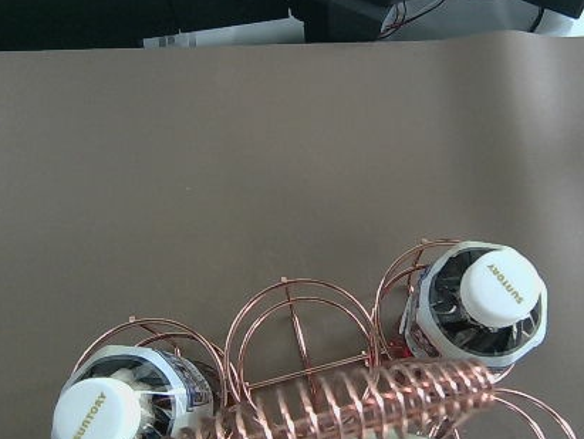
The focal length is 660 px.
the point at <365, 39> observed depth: 53.9 cm
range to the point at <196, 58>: 53.8 cm
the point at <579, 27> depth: 63.9 cm
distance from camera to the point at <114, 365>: 28.2 cm
